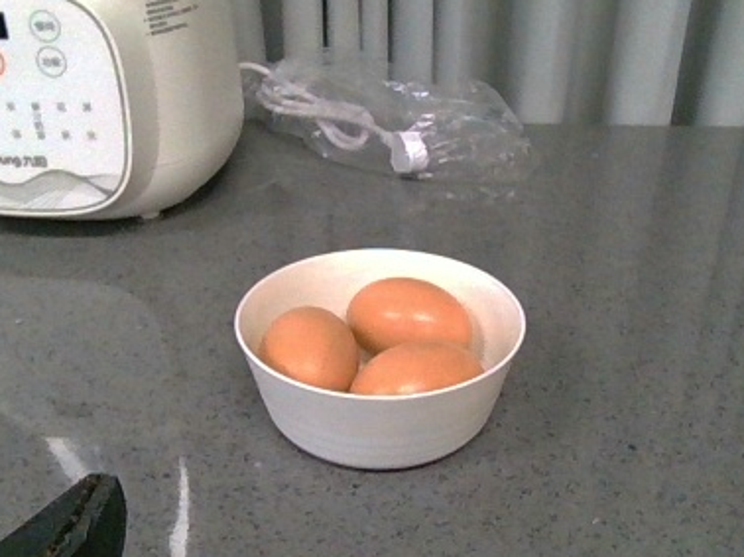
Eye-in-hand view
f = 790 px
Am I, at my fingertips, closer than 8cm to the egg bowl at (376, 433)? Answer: No
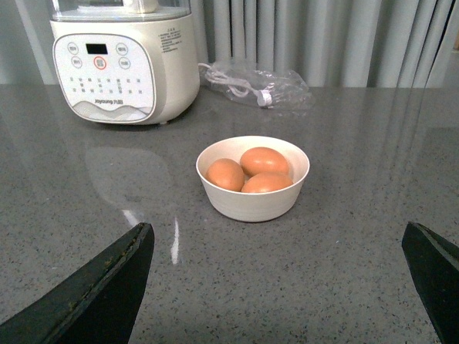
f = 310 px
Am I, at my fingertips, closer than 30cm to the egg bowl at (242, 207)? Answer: Yes
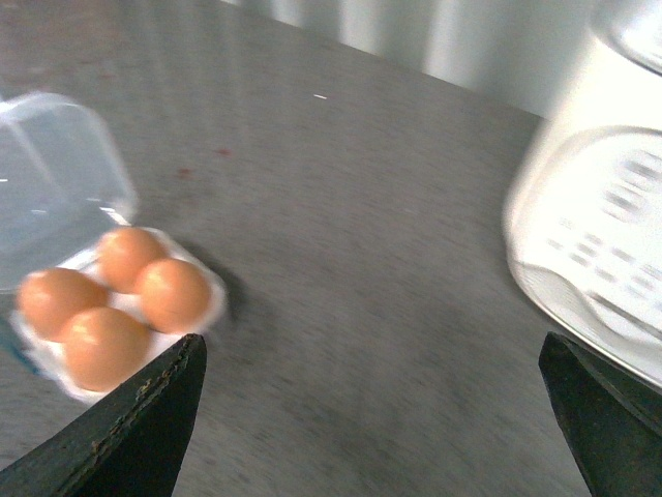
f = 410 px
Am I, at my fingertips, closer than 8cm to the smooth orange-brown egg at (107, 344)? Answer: No
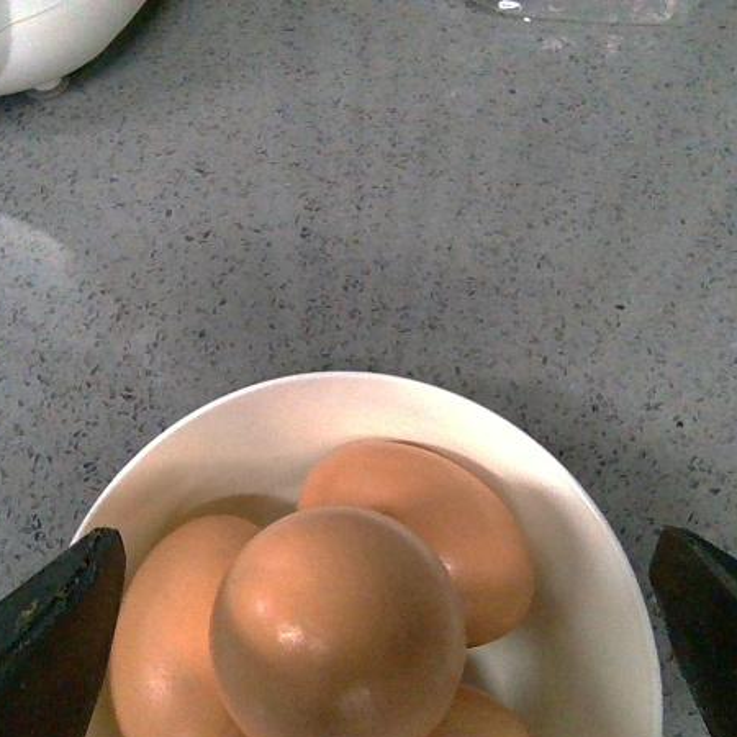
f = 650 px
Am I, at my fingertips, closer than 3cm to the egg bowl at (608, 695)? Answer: No
